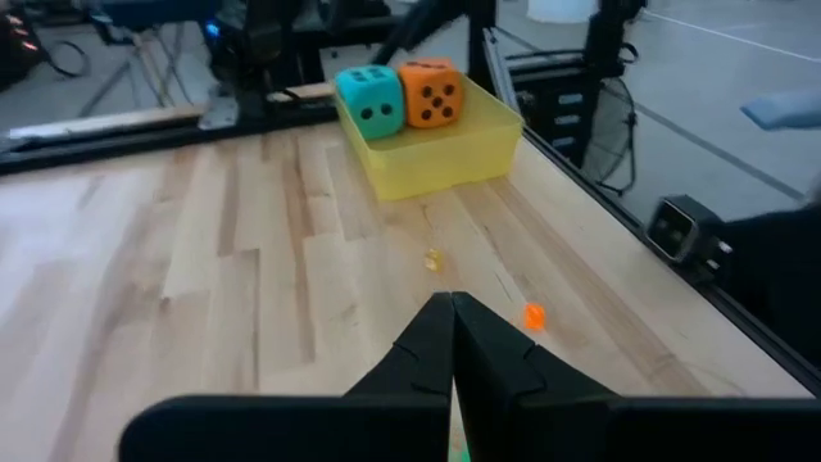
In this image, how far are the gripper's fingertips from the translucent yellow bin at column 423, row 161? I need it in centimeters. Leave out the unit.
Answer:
35.9
